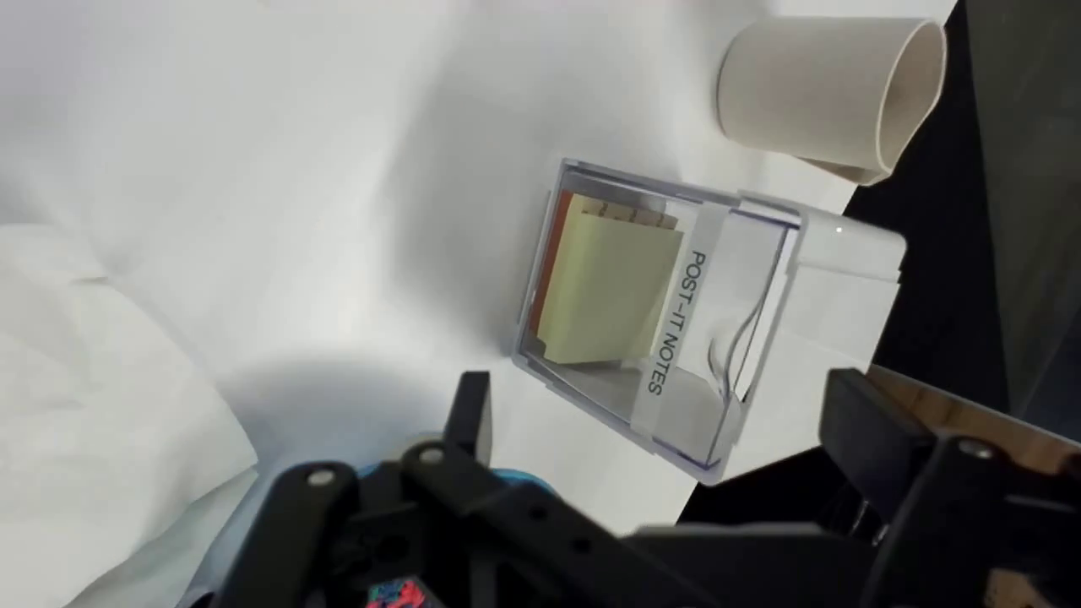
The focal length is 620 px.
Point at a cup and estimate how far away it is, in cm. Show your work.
Pixel: (831, 78)
Edges: (717, 95), (934, 103)
Apparent span = sqrt((934 - 717)^2 + (103 - 95)^2) = 217 px
Physical span ≈ 12.5 cm
Depth = focal length * physical span / apparent span = 620 * 12.5 / 217 = 35.7 cm
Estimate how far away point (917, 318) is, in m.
3.273
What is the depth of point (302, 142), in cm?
23.1
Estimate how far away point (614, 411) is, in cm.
28.4
